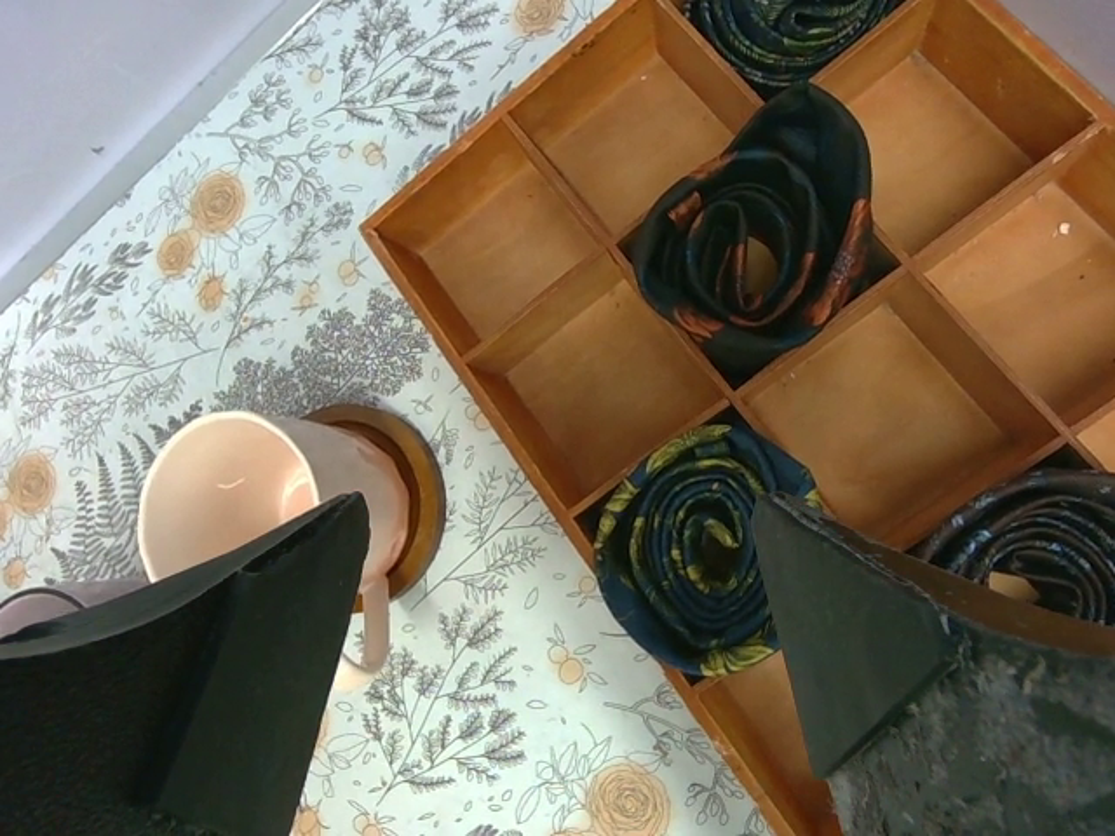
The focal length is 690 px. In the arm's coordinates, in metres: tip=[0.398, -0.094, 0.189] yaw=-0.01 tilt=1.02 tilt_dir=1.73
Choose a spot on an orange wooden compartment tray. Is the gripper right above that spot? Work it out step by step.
Orange wooden compartment tray: pixel (601, 384)
Where the gripper would land: (652, 510)
Error right in the image ≈ -0.031 m
Error up in the image ≈ 0.062 m
Image right, in the arm's axes = (cos(yaw), sin(yaw)) = (cos(-0.01), sin(-0.01)) = (1.000, -0.010)
Image up, in the arm's axes = (-sin(yaw), cos(yaw)) = (0.010, 1.000)
Move = error right · image right + error up · image up = -0.031 · (1.000, -0.010) + 0.062 · (0.010, 1.000) = (-0.030, 0.062) m
New position = tip + move = (0.398, -0.094) + (-0.030, 0.062) = (0.368, -0.032) m
Distance to move = √((-0.030)² + 0.062²) = 0.069 m
Lined up (within 0.02 m)? 0.069 ≥ 0.02, so no
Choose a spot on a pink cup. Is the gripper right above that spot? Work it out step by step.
Pink cup: pixel (227, 488)
Where the gripper would land: (652, 510)
Error right in the image ≈ -0.200 m
Error up in the image ≈ 0.011 m
Image right, in the arm's axes = (cos(yaw), sin(yaw)) = (cos(-0.01), sin(-0.01)) = (1.000, -0.010)
Image up, in the arm's axes = (-sin(yaw), cos(yaw)) = (0.010, 1.000)
Move = error right · image right + error up · image up = -0.200 · (1.000, -0.010) + 0.011 · (0.010, 1.000) = (-0.200, 0.013) m
New position = tip + move = (0.398, -0.094) + (-0.200, 0.013) = (0.198, -0.081) m
Distance to move = √((-0.200)² + 0.013²) = 0.200 m
Lined up (within 0.02 m)? 0.200 ≥ 0.02, so no
